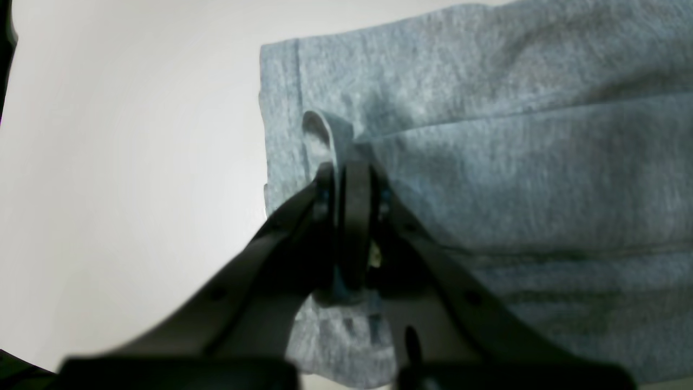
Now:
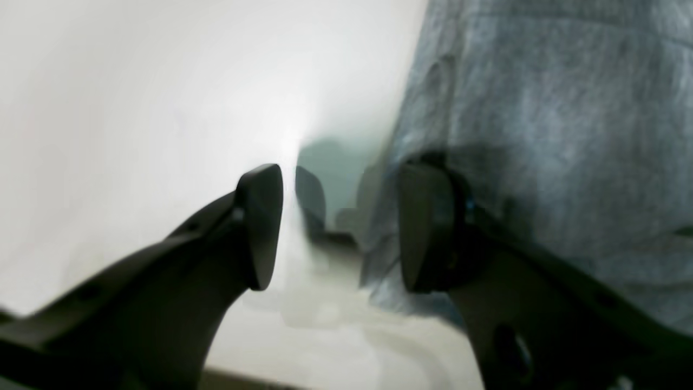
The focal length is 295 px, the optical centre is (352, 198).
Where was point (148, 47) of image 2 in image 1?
[105, 145]
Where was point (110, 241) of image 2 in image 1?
[80, 295]
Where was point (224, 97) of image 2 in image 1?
[148, 165]
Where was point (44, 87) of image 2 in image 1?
[47, 185]
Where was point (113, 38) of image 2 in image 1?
[86, 145]
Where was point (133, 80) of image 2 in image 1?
[97, 168]
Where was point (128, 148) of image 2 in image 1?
[93, 216]
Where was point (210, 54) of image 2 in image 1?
[139, 141]
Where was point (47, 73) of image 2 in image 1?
[49, 176]
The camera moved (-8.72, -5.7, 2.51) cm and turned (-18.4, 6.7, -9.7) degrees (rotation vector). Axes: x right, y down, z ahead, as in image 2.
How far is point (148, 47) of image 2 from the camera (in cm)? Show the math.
In image 1: (105, 145)
Lens distortion: small
Without the rotation = (105, 145) rotated by (18.4, -6.7, 9.7) degrees = (17, -37)
Disparity in x = 17 - 148 = -131 px
Pixels from centre = 17 - 352 = -335 px
Depth = (focal length × move right - pixels from centre × move ahead) / disparity = (295 × (-8.72) - (-335) × 2.51) / (-131) = (-2572.4 - (-840.85)) / (-131) = -1731.55 / (-131) = 13.2 cm
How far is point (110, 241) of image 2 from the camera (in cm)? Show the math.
In image 1: (80, 295)
Lens distortion: small
Without the rotation = (80, 295) rotated by (18.4, -6.7, 9.7) degrees = (12, 149)
Disparity in x = 12 - 110 = -98 px
Pixels from centre = 12 - 352 = -340 px
Depth = (focal length × move right - pixels from centre × move ahead) / disparity = (295 × (-8.72) - (-340) × 2.51) / (-98) = (-2572.4 - (-853.4)) / (-98) = -1719 / (-98) = 17.5 cm
